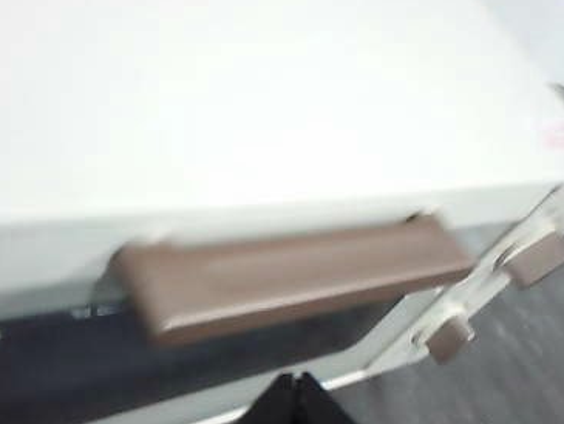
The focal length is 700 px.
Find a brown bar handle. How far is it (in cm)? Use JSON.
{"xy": [291, 274], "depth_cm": 20.4}
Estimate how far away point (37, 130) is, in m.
0.176
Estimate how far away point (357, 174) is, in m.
0.232
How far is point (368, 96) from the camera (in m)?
0.271
